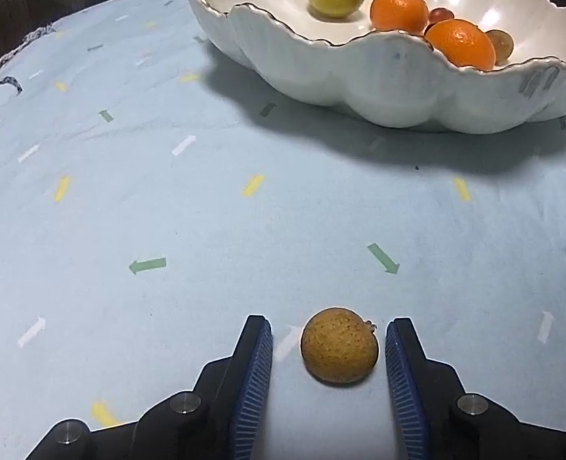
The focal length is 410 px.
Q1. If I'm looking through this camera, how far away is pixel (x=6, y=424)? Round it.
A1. About 4 inches from the camera.

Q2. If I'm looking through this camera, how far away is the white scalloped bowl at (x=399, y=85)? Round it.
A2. About 6 inches from the camera.

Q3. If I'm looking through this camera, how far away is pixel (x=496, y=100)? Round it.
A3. About 6 inches from the camera.

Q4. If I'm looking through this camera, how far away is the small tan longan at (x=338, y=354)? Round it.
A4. About 4 inches from the camera.

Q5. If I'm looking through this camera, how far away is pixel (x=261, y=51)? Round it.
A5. About 7 inches from the camera.

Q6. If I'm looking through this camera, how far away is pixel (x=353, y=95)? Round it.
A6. About 6 inches from the camera.

